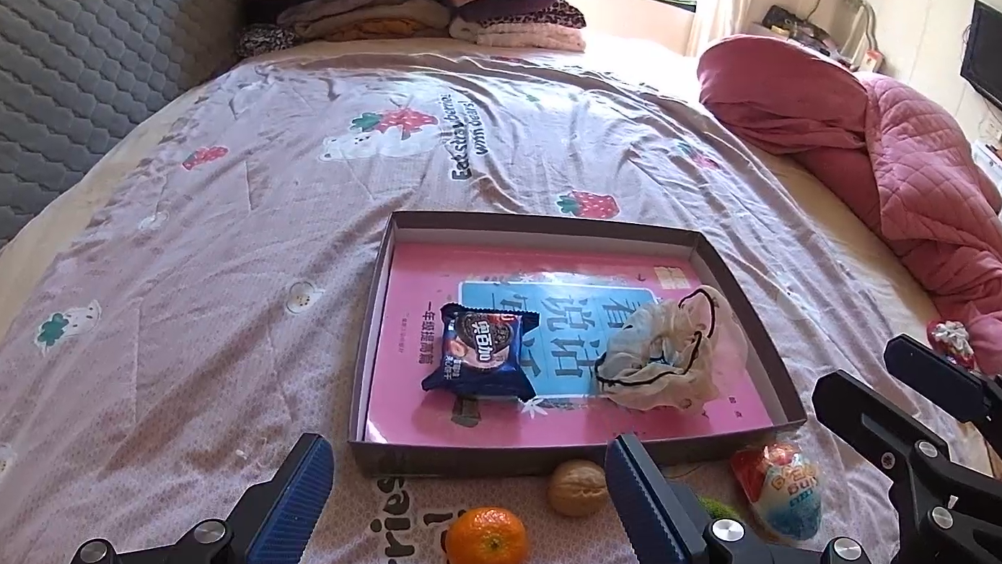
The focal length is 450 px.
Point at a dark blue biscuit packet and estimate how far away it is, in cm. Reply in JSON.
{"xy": [480, 351], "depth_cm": 27.7}
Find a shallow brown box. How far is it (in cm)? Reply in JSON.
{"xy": [408, 456], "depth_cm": 22.6}
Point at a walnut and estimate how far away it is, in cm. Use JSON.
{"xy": [576, 486], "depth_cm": 21.7}
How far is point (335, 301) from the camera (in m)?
0.328
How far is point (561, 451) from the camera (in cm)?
22.6
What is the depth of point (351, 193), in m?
0.432
